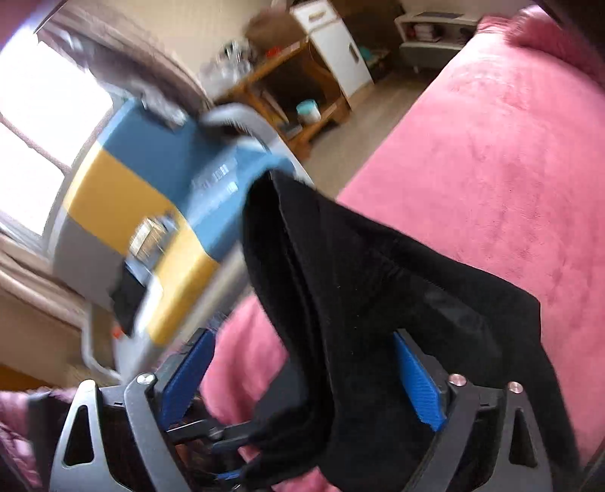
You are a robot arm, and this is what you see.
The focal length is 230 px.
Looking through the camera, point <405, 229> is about 26.0 centimetres away.
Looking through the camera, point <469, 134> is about 25.4 centimetres away.
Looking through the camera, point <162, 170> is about 91.0 centimetres away.
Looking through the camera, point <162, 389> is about 6.2 centimetres away.
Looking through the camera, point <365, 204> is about 30.7 centimetres away.
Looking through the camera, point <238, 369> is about 29.2 centimetres away.
